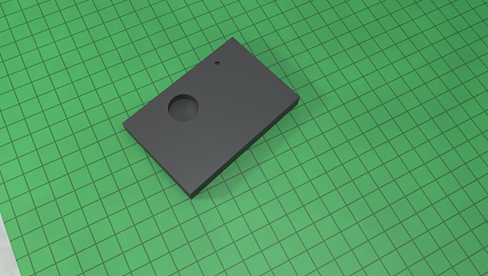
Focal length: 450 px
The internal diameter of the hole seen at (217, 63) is 0.4 cm.
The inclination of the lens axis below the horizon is 67 deg.
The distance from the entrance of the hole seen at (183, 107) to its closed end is 0.9 cm.
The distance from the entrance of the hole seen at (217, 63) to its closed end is 0.3 cm.
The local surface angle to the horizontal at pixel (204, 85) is 0 deg.
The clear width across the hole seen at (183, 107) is 2.6 cm.
